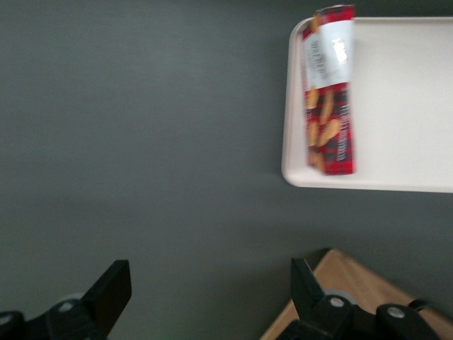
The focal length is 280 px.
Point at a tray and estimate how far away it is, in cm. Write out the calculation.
Pixel: (401, 88)
Opposite edges: (367, 18), (367, 188)
Size in pixels = 188 − 18 = 170 px
Physical size ≈ 27.0 cm
Distance from the camera = focal length × physical size ÷ size in pixels = 280 × 27.0 ÷ 170 = 44.5 cm
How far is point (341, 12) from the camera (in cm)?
32.3
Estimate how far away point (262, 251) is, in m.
0.506
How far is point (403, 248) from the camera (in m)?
0.485
